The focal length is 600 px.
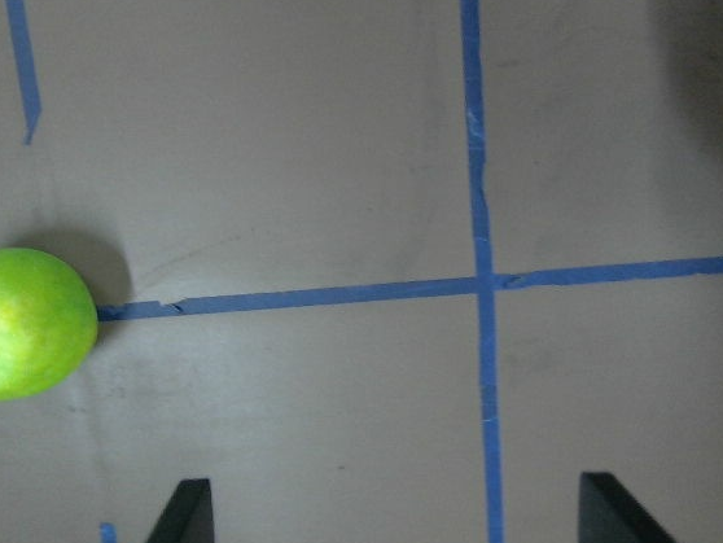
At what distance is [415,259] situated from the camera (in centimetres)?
34.5

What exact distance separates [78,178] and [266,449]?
0.193 meters

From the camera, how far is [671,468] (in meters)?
0.373

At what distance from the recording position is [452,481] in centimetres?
37.3

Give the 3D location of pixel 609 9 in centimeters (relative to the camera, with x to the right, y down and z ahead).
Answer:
(13.0, -13.7, 31.9)

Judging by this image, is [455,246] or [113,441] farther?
[113,441]

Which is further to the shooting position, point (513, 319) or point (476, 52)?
point (513, 319)

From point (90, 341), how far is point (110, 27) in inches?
6.66

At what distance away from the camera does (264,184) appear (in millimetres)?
335

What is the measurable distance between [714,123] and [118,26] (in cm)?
32.6

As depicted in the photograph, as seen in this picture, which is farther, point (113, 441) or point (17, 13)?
point (113, 441)

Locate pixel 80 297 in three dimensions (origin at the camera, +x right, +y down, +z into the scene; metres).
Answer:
(-0.151, 0.014, 0.321)

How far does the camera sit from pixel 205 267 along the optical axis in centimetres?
34.5

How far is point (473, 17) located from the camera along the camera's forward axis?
31.8 cm

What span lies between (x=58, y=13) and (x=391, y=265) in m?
0.225

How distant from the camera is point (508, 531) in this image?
381mm

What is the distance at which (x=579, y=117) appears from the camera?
33.0 centimetres

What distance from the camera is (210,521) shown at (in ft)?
0.475

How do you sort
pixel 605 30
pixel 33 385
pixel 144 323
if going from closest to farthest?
pixel 33 385 < pixel 605 30 < pixel 144 323

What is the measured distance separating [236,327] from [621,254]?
0.225m

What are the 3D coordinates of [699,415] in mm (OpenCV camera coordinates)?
(203, 87, 366)

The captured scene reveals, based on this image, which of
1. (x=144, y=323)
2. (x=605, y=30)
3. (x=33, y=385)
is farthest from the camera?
(x=144, y=323)
